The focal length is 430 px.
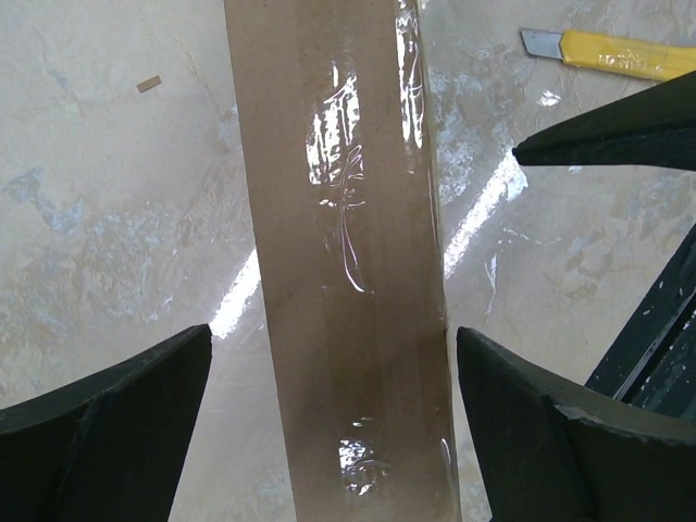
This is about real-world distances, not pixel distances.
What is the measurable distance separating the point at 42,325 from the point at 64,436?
32.1 cm

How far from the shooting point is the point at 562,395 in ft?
0.284

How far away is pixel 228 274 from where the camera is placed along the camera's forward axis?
12.84 inches

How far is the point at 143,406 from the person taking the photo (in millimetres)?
99

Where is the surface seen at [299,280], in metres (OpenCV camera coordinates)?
(-0.018, 0.005, 0.141)

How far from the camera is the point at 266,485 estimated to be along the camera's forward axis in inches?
13.76

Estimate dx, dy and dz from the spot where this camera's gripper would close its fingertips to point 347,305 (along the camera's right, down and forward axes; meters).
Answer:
(0.006, -0.011, -0.006)

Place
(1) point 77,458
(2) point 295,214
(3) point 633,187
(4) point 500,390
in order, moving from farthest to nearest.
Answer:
(3) point 633,187, (2) point 295,214, (4) point 500,390, (1) point 77,458

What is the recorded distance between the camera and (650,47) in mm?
312

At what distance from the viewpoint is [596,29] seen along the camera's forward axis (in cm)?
31.1

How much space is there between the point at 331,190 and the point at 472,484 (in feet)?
1.058

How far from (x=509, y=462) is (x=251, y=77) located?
130mm

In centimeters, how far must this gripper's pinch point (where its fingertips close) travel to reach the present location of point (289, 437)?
3.9

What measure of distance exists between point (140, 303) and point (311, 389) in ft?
0.774

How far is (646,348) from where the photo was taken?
0.346 metres

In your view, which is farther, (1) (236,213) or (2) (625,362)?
(2) (625,362)

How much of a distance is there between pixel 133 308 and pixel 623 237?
0.389m

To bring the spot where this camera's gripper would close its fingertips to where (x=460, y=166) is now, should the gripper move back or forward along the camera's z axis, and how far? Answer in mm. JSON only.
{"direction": "forward", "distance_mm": 173}

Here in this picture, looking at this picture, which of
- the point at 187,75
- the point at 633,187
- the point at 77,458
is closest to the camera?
the point at 77,458

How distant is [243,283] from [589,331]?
28.1 cm

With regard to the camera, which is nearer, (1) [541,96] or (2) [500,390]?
(2) [500,390]

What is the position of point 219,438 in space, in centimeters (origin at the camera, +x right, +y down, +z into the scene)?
(-11.1, 14.2, 34.3)

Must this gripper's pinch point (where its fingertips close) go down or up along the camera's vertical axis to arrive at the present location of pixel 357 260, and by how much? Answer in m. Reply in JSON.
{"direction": "up", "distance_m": 0.026}

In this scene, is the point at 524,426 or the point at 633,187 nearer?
the point at 524,426

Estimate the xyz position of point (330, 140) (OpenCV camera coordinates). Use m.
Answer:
(-0.008, -0.040, 0.136)

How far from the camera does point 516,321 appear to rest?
1.111ft

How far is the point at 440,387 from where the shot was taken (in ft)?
0.480
